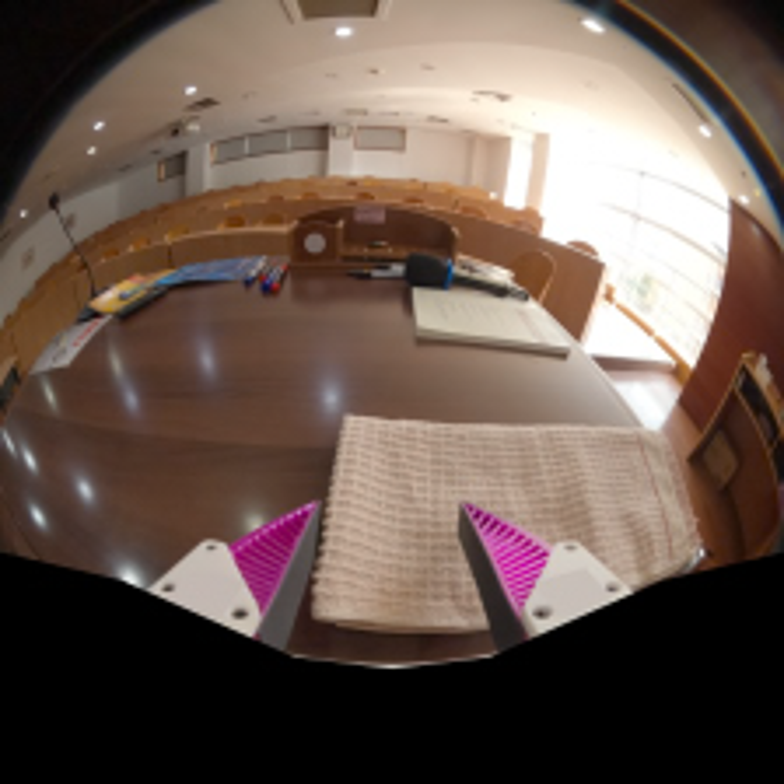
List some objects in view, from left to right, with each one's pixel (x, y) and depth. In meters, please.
1. wooden chair: [229, 222]; 2.729 m
2. beige woven towel: [390, 558]; 0.170 m
3. black microphone: [421, 271]; 0.560 m
4. white notebook: [439, 313]; 0.473 m
5. wooden chair: [533, 271]; 1.856 m

